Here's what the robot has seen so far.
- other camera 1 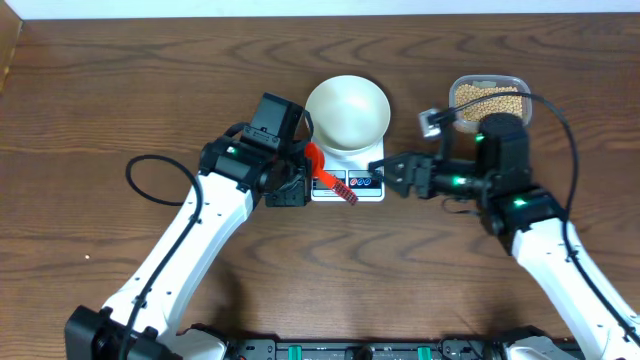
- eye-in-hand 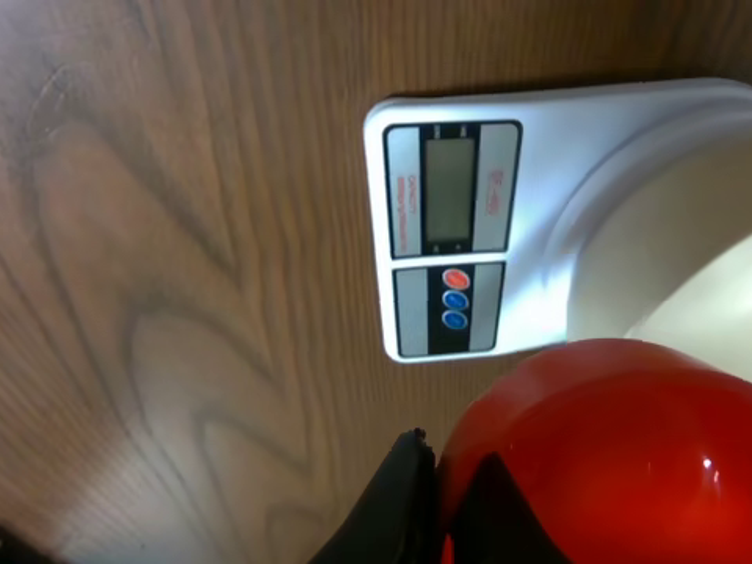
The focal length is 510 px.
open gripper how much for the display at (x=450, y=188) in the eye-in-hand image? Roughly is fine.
0.02 m

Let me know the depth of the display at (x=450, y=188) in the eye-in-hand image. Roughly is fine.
0.22 m

